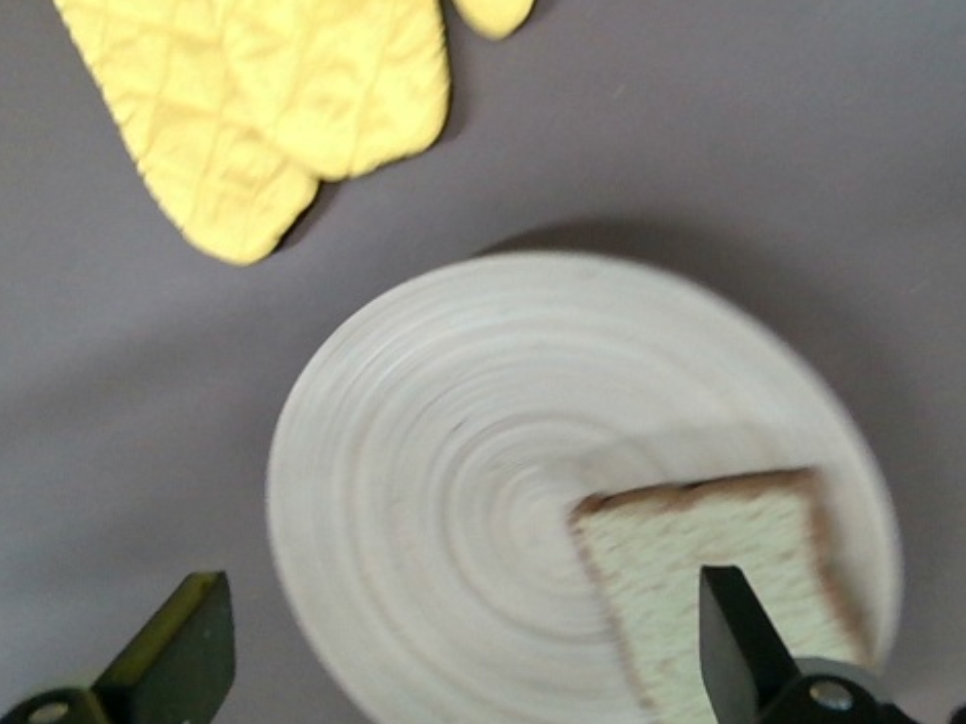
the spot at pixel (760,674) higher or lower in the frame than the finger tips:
lower
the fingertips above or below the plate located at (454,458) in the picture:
below
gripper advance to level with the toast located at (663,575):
18.6 cm
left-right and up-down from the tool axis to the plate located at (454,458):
left by 2.0 cm, down by 4.9 cm
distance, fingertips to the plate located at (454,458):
23.6 cm
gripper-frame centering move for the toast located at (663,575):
right by 7.8 cm, down by 9.0 cm
